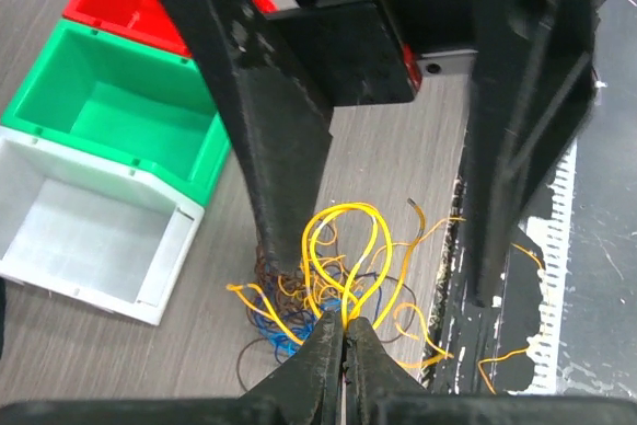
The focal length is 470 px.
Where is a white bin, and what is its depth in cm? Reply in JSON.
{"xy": [67, 221], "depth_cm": 46.9}
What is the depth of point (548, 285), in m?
0.512
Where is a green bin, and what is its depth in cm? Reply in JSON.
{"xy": [112, 99], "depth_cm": 50.7}
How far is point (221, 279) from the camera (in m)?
0.474
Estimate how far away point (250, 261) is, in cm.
48.3
